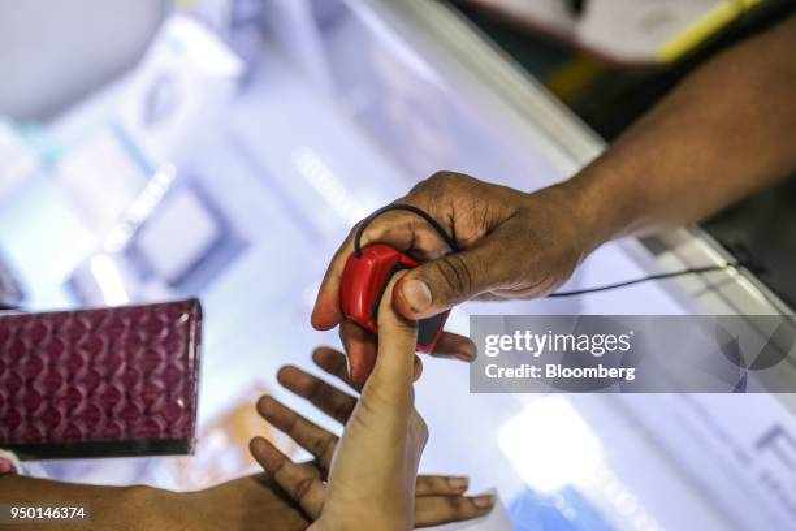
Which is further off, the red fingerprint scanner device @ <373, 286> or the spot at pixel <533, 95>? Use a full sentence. Of the pair the red fingerprint scanner device @ <373, 286> and the spot at pixel <533, 95>, the one farther out is the spot at pixel <533, 95>.
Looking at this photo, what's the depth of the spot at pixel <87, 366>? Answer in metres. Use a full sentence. Along the camera's viewing axis, the spot at pixel <87, 366> is 0.719m out.
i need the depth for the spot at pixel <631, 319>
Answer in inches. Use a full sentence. From the viewpoint of this photo, the spot at pixel <631, 319> is 25.8in away.
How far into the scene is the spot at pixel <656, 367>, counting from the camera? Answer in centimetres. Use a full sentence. Seen from the camera, the spot at pixel <656, 367> lies at a depth of 64.5cm.
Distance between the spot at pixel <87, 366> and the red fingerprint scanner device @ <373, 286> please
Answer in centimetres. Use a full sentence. In the real scene, the spot at pixel <87, 366> and the red fingerprint scanner device @ <373, 286> are separated by 26.5cm, point to point.
